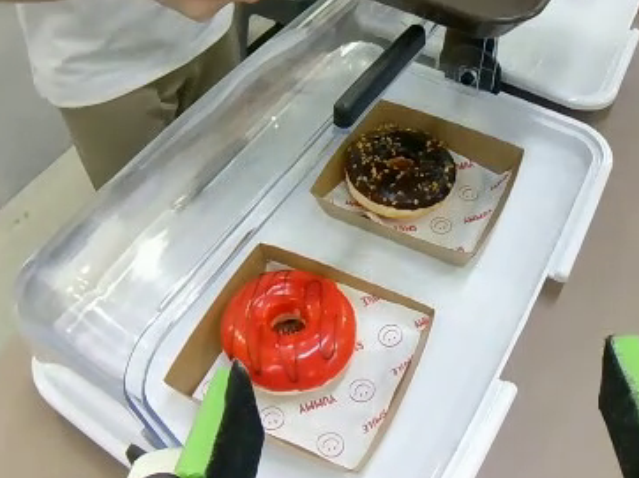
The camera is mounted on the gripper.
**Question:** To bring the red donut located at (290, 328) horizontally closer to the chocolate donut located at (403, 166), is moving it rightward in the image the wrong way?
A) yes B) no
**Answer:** B

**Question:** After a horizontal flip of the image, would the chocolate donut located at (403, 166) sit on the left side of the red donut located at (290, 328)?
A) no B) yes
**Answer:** B

